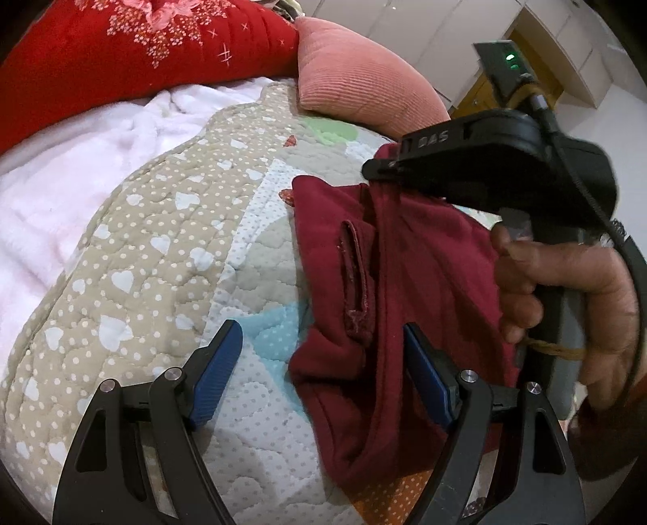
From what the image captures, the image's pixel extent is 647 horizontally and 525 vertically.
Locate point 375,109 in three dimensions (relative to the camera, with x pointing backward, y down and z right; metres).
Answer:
(-0.335, -0.249, 0.088)

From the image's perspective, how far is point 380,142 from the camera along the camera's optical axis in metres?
0.36

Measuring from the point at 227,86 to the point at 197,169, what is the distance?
27.5 centimetres

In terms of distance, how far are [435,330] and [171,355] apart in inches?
6.26

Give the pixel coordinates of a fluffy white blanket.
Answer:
[60, 181]

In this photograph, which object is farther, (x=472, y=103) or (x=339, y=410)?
(x=472, y=103)

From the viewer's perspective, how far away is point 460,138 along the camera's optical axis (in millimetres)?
88

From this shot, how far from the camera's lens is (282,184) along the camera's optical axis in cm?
20.7

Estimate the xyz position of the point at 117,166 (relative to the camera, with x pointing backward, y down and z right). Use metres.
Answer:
(-0.140, -0.080, -0.162)

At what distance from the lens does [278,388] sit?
109 mm

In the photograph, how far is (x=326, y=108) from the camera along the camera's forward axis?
30.9 centimetres

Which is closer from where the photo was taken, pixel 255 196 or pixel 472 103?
pixel 255 196

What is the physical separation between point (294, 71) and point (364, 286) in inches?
22.99

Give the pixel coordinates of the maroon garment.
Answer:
[404,282]

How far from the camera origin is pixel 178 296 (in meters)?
0.11

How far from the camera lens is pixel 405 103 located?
34.1cm

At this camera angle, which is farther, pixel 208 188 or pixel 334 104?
pixel 334 104

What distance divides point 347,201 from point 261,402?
15.2 cm

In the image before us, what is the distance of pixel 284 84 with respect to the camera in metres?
0.37
